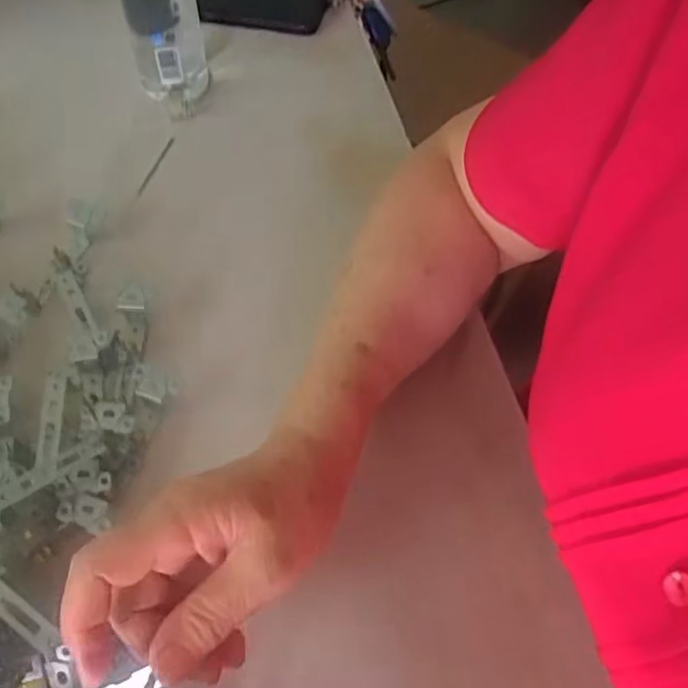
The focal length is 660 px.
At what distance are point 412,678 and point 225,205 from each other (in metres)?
0.349

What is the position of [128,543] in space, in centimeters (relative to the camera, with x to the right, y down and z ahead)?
(-9.2, 8.5, 27.3)

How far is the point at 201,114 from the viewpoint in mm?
541

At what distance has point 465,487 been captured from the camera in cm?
41.0

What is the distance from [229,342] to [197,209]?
0.116m

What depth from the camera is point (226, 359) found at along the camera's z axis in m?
0.456

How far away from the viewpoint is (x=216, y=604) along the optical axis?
280 mm

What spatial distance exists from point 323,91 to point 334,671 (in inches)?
17.42

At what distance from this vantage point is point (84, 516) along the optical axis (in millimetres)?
369

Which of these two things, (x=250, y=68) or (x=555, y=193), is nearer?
(x=555, y=193)

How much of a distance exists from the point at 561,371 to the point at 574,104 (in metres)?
0.127

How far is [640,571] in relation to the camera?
0.875 ft

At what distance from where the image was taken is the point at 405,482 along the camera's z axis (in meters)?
0.410

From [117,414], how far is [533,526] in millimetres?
257

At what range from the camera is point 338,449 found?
330 millimetres

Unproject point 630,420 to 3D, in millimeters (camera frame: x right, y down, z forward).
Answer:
(110, 30, 270)

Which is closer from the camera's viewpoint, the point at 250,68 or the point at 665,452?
the point at 665,452

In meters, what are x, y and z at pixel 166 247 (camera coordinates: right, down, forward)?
(-0.134, -0.072, 0.485)

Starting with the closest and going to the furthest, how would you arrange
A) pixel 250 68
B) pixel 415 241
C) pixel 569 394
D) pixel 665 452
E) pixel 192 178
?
pixel 665 452 < pixel 569 394 < pixel 415 241 < pixel 192 178 < pixel 250 68

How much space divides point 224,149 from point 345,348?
0.246 meters

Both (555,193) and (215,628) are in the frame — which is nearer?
(215,628)

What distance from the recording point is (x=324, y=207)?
0.518 m

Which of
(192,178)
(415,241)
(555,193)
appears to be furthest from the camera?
(192,178)
